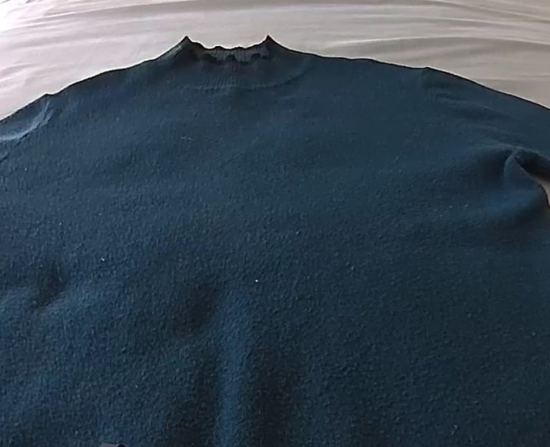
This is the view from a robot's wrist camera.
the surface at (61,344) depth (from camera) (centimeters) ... 26.3
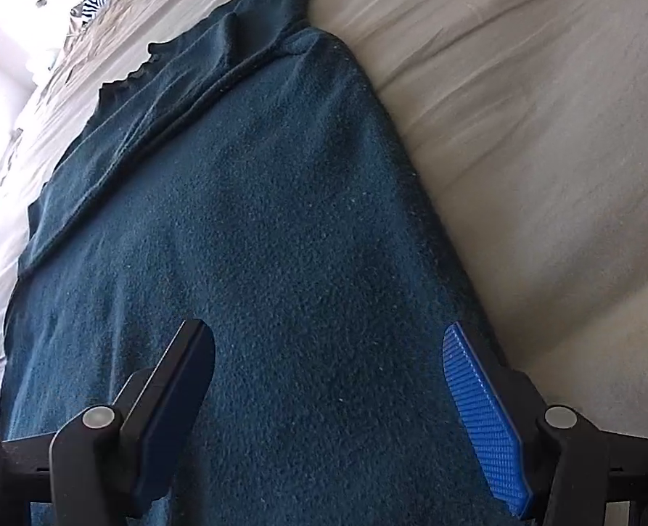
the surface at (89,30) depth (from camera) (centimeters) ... 119.2
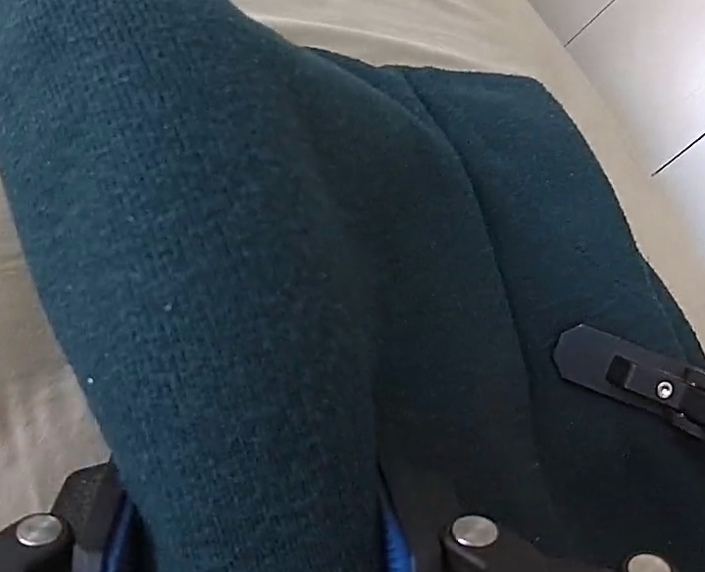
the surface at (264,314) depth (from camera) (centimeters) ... 9.7
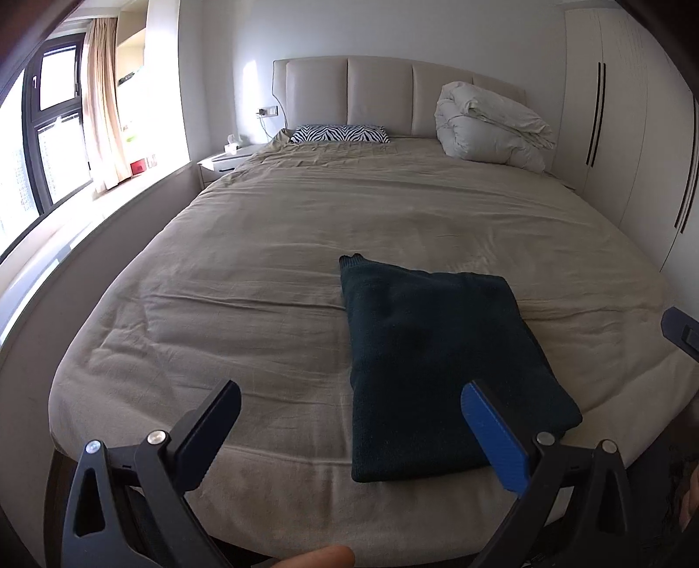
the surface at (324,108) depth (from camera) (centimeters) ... 149.5
